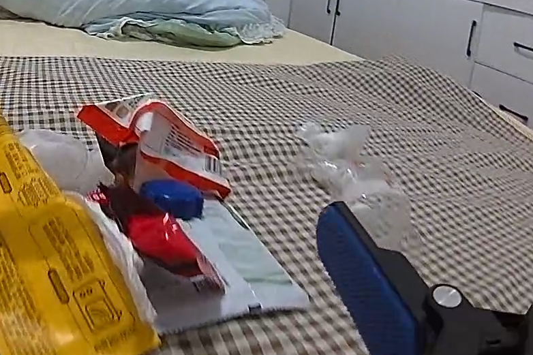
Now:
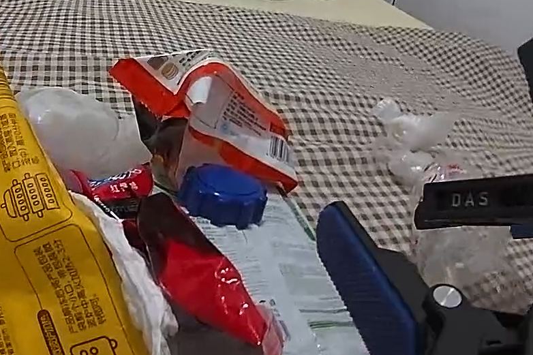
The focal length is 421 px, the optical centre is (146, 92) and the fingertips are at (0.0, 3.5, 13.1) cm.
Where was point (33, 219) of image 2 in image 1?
[40, 206]
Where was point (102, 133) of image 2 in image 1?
[75, 162]
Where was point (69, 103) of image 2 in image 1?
[48, 139]
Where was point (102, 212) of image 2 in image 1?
[86, 199]
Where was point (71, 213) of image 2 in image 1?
[65, 199]
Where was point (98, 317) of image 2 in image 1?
[90, 267]
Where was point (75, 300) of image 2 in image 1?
[73, 258]
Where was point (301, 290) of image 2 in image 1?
[238, 259]
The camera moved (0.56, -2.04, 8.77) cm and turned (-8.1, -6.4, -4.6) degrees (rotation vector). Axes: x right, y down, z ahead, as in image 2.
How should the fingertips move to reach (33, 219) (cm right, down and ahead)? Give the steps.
Same point in image 1: (40, 206)
Lens distortion: small
Without the rotation = (40, 206) rotated by (8.1, 6.4, 4.6) degrees = (85, 136)
Parallax in y = 136 − 219 = -83 px
Pixels from centre = 136 − 92 = 44 px
Depth = (focal length × move down − pixels from centre × move ahead) / parallax = (421 × (-2.04) − 44 × 8.77) / (-83) = (-858.84 − 385.88) / (-83) = -1244.72 / (-83) = 15.0 cm
Right of the camera ≈ -4.2 cm
Down from the camera ≈ 4.8 cm
From the fingertips = (right, down, depth) − fingertips = (-4.2, 4.8, 15.0) − (0.0, 3.5, 13.1) = (-4.2, 1.3, 1.9) cm
Between the fingers? maybe
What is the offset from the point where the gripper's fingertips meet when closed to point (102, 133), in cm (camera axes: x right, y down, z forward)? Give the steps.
Same point in image 1: (75, 162)
Lens distortion: small
Without the rotation = (75, 162) rotated by (8.1, 6.4, 4.6) degrees = (120, 97)
Parallax in y = 97 − 133 = -36 px
Pixels from centre = 97 − 92 = 5 px
Depth = (focal length × move down − pixels from centre × move ahead) / parallax = (421 × (-2.04) − 5 × 8.77) / (-36) = (-858.84 − 43.85) / (-36) = -902.69 / (-36) = 25.1 cm
Right of the camera = (x − centre x) × depth / focal length = (102 − 146) × 25.1 / 421 = -2.6 cm
Down from the camera = (y − centre y) × depth / focal length = (133 − 92) × 25.1 / 421 = 2.4 cm
From the fingertips = (right, down, depth) − fingertips = (-2.6, 2.4, 25.1) − (0.0, 3.5, 13.1) = (-2.6, -1.1, 12.0) cm
Between the fingers? no
